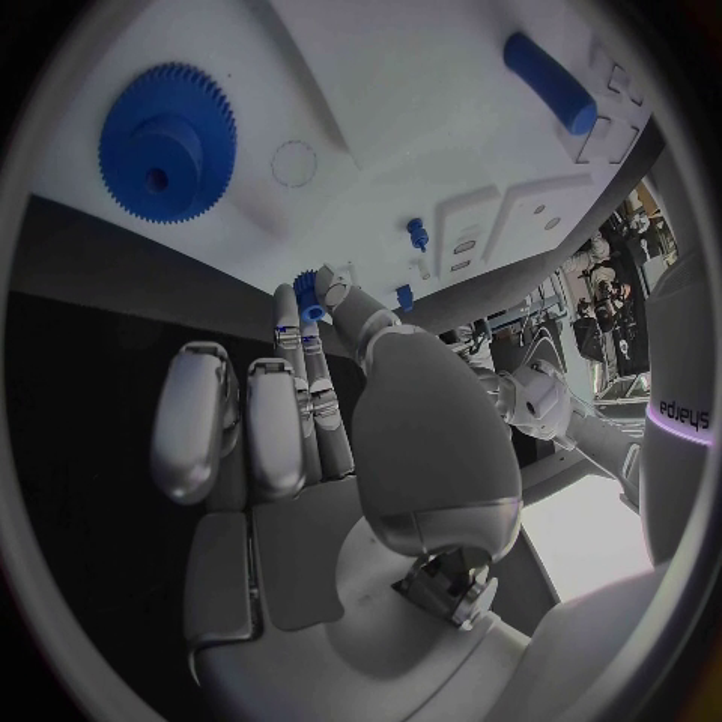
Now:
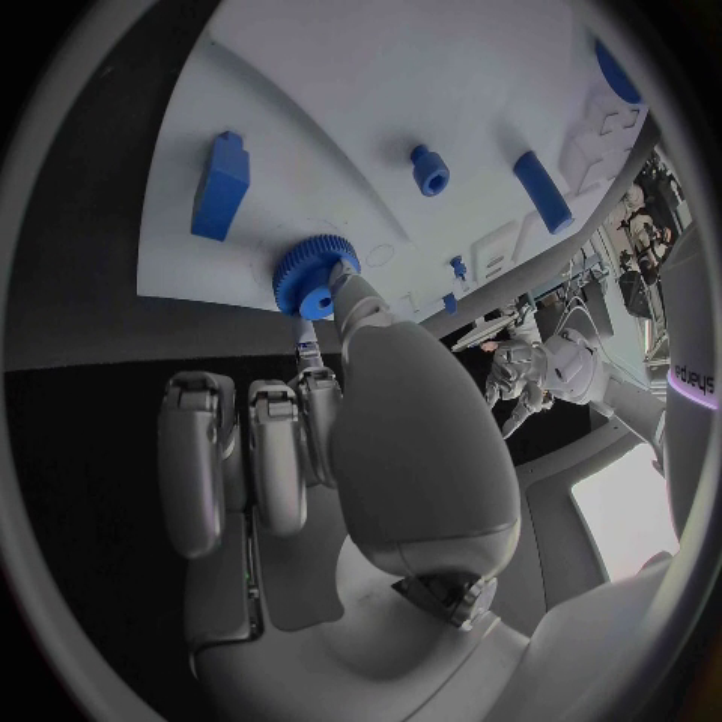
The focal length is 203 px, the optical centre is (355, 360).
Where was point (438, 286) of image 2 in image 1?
[390, 267]
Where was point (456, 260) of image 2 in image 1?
[415, 225]
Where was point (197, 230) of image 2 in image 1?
moved
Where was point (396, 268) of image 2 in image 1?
[327, 205]
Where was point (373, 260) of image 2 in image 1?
[290, 175]
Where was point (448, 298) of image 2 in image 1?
[404, 292]
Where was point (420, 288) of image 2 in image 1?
[366, 260]
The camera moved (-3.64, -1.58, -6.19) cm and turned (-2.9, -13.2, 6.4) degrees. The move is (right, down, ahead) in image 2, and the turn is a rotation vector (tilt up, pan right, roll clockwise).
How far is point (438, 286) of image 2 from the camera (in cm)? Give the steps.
Match in image 1: (390, 267)
Lens distortion: too large to triangulate
Depth by eye ≈ 24.3 cm
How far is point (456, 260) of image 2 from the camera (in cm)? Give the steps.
Match in image 1: (415, 225)
Lens distortion: too large to triangulate
Depth by eye ≈ 18.4 cm
